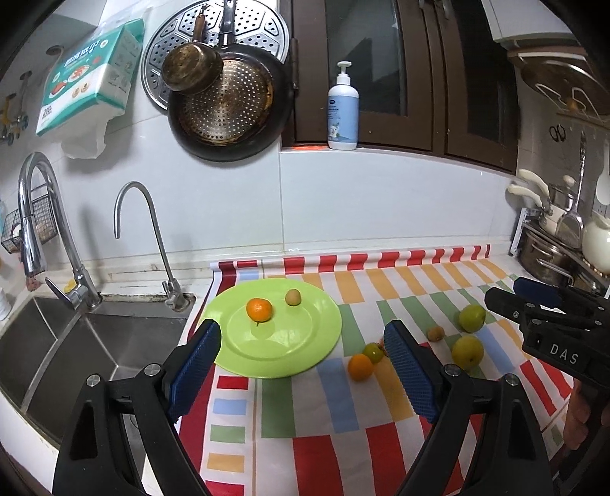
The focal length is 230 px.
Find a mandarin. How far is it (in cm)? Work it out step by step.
Position in the image: (259, 309)
Opposite edges: (246, 310), (273, 310)
Span in pixels = 273 - 246 = 27 px
True span: about 4.1 cm
Depth = focal length * true span / span in pixels = 230 * 4.1 / 27 = 34.9 cm
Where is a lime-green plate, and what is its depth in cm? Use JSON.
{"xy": [275, 343], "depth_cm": 32.0}
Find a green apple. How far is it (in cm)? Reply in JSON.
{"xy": [472, 318], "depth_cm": 29.7}
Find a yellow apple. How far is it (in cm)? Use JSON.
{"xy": [467, 351], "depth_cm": 23.8}
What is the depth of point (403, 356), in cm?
8.7
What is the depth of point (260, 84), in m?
0.291
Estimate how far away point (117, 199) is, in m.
0.221
